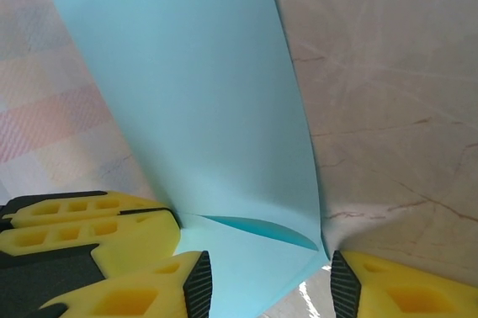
Which way should the end effector shift to line up with the paper @ [172, 21], left or right?
left

Report the distance the paper @ [172, 21] lies ahead of the fingertips along the gripper's heading. (Unit: mm) A rough figure will do. Digits only.
32

Tell me whether the paper @ [172, 21] is above or below the gripper axis in the wrist view, and how far. (Unit: mm) A rough figure will do. Digits only. Count up as positive.
62

